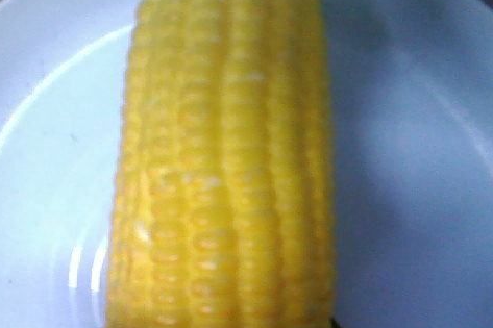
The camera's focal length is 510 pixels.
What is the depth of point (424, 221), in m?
0.130
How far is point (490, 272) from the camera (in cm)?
12.9
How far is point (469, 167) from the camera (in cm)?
12.6
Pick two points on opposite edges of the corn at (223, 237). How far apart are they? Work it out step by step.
True size ≈ 4.2 cm
Edge pixels: (112, 237), (331, 237)
Size in pixels = 331 - 112 = 219 px
